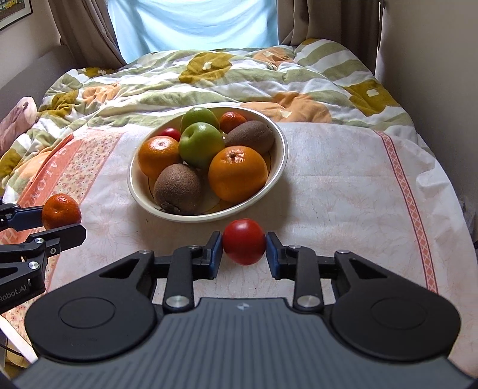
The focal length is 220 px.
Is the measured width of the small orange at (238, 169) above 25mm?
Yes.
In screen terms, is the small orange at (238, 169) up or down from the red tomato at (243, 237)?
Up.
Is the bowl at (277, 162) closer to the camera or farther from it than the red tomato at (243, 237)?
Farther.
